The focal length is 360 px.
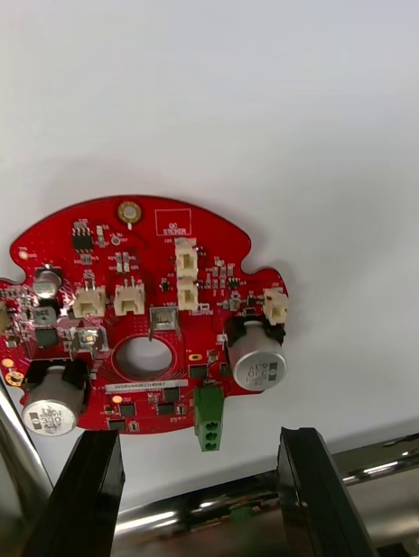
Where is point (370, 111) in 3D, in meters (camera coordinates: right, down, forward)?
(0.048, -0.050, 0.105)

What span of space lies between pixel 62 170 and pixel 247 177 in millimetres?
54

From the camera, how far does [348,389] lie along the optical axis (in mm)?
139

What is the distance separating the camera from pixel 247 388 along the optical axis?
0.340 feet

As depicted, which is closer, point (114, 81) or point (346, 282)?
point (114, 81)

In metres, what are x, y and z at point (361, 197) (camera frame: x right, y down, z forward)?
(0.049, -0.026, 0.113)

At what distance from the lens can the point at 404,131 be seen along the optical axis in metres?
0.108

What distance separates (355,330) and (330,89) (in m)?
0.081

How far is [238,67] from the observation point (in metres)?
0.097

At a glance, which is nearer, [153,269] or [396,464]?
[153,269]

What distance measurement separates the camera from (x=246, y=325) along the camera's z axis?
108mm

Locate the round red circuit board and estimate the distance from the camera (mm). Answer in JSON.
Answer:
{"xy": [143, 319], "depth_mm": 108}

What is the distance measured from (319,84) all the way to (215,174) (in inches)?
1.54

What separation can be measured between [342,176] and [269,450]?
0.109 metres

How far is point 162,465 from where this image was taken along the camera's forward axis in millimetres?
141

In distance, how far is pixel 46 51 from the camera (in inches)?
3.54

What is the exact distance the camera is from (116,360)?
0.117 m

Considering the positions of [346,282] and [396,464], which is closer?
[346,282]
